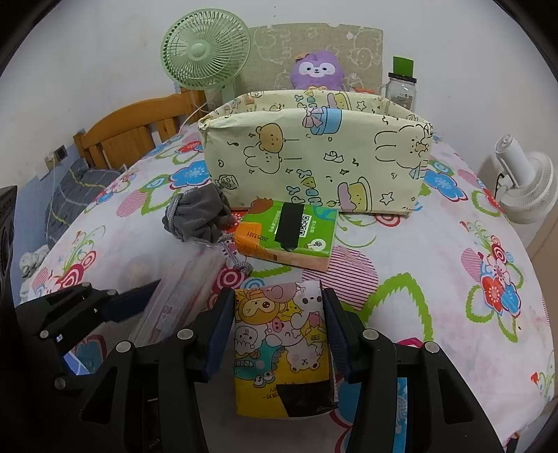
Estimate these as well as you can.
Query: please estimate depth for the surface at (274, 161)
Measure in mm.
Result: Relative to the camera, the surface at (274, 161) sits at a depth of 165 mm.
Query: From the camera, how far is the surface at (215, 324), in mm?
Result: From where the picture was taken, the surface at (215, 324) is about 85 mm away.
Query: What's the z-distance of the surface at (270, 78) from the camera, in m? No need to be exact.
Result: The depth of the surface at (270, 78) is 0.52 m.
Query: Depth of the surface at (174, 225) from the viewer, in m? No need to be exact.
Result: The estimated depth of the surface at (174, 225) from the camera is 0.18 m.
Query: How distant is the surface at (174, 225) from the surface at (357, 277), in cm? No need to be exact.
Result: Straight-line distance, the surface at (357, 277) to the surface at (174, 225): 16 cm.
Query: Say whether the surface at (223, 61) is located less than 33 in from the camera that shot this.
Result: yes
